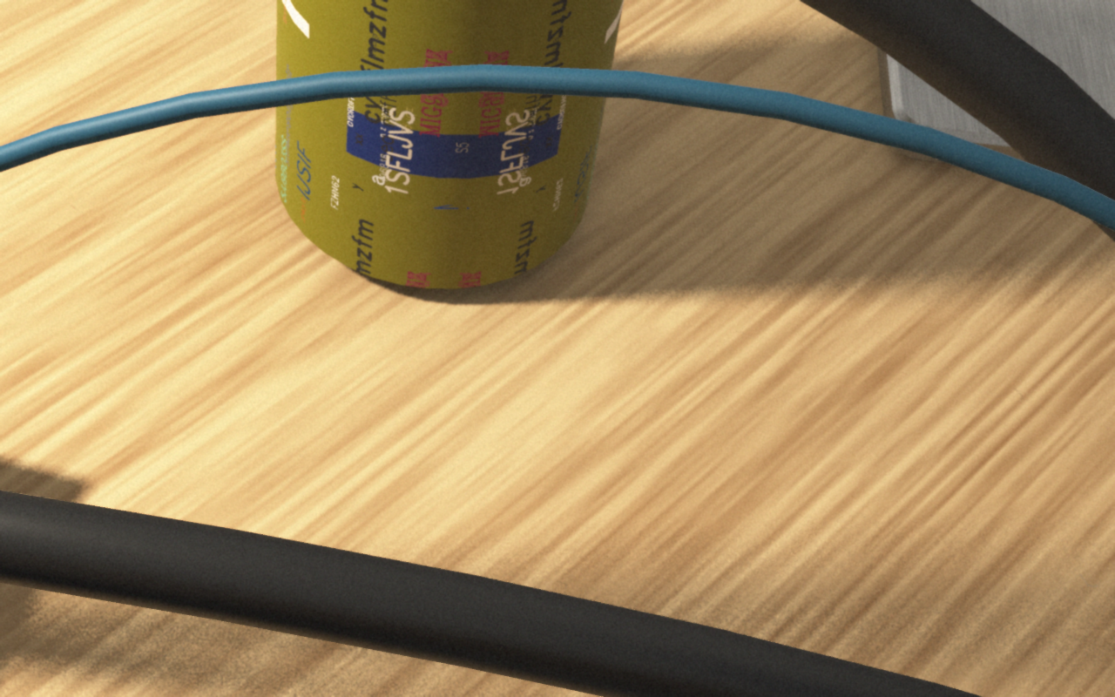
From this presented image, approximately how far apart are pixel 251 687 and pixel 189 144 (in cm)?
15.4

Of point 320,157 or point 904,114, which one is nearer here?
point 320,157

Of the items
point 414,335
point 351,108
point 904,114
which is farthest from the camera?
point 904,114

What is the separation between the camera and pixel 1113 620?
0.428m

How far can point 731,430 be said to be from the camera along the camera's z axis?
0.450 metres

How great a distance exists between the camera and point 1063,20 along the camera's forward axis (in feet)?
1.771

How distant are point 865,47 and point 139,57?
7.60 inches

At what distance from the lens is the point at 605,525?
16.88 inches

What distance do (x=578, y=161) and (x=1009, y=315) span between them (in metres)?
0.114

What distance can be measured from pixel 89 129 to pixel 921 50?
12.1 centimetres

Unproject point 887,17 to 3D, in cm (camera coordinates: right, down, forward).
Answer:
(4.8, -4.8, 29.1)

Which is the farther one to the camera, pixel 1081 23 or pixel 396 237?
pixel 1081 23

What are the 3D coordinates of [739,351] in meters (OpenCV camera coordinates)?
(0.042, 0.001, 0.465)

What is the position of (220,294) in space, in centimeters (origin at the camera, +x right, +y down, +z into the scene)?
(-7.7, -1.3, 45.9)

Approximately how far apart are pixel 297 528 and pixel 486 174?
0.086 meters

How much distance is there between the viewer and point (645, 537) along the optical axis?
0.428m

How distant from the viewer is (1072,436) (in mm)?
460

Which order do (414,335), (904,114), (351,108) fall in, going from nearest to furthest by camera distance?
(351,108), (414,335), (904,114)

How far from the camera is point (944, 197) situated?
50.7 centimetres

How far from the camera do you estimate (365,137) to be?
42.8cm

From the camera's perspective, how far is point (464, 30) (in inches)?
15.76

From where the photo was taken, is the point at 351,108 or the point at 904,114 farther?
the point at 904,114

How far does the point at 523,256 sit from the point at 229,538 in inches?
10.70
